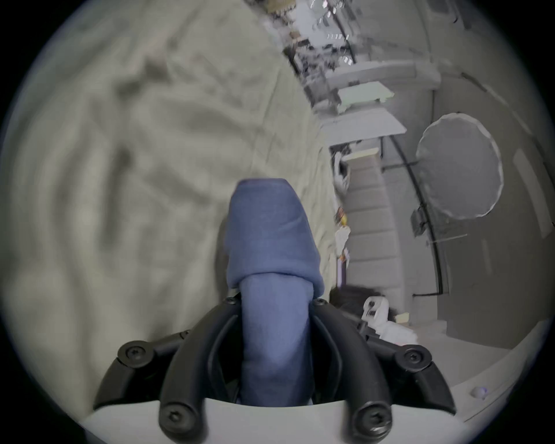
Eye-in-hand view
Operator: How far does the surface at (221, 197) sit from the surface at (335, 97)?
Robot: 4023 millimetres
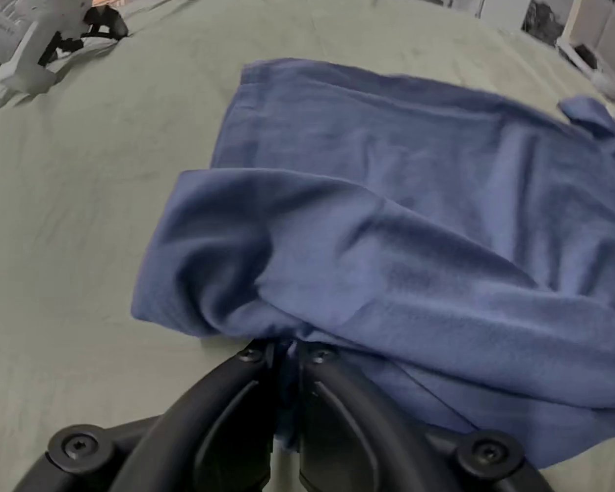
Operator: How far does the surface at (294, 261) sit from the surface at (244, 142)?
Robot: 84 millimetres
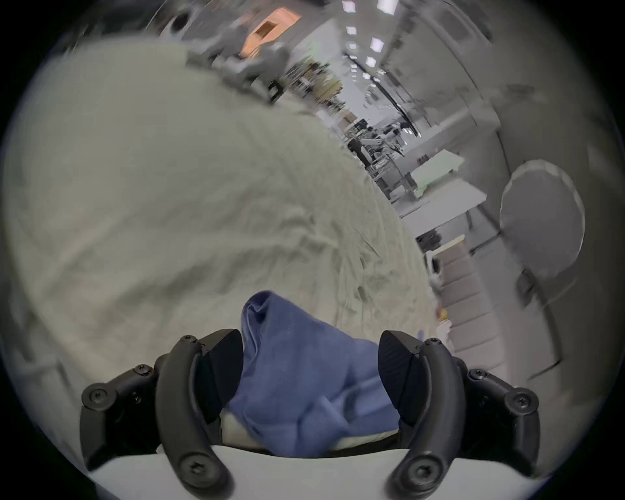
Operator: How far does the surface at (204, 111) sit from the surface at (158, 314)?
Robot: 258 millimetres
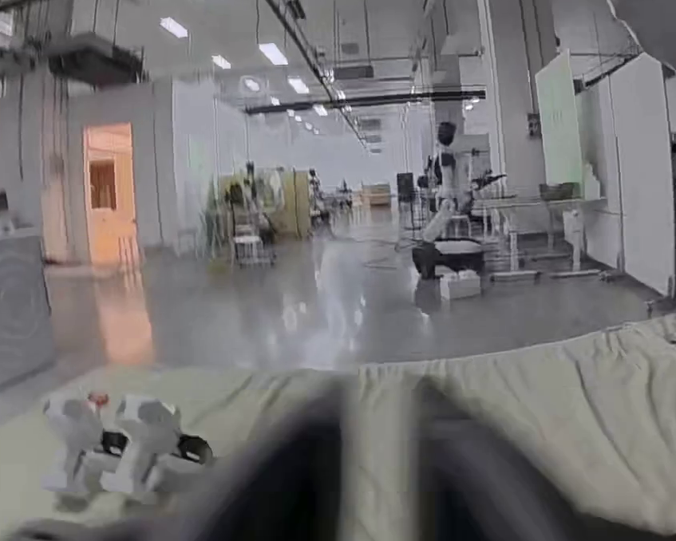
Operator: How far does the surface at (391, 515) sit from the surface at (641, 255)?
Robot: 3282 millimetres
